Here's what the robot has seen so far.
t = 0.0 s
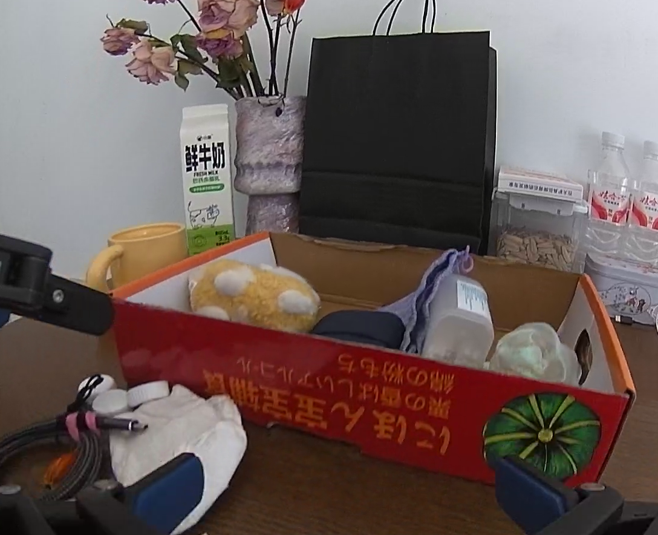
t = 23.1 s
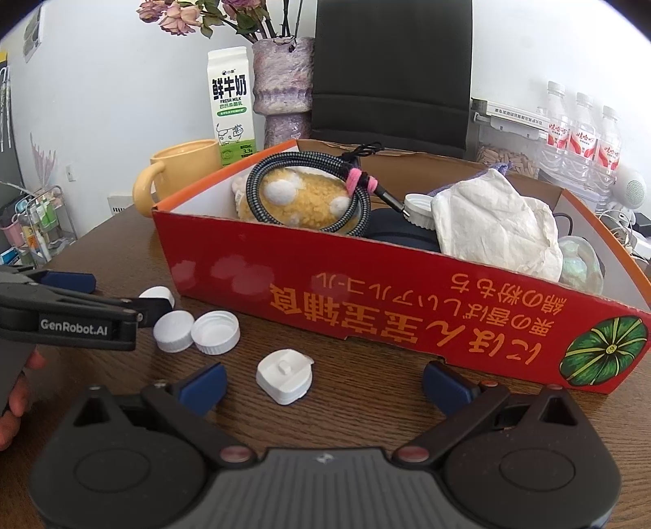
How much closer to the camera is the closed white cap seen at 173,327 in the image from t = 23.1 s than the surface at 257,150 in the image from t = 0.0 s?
461 mm
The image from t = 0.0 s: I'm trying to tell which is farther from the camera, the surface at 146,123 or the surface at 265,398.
the surface at 146,123
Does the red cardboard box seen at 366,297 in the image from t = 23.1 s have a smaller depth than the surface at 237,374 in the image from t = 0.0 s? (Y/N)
Y
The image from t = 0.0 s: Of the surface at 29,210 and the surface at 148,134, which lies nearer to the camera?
the surface at 148,134
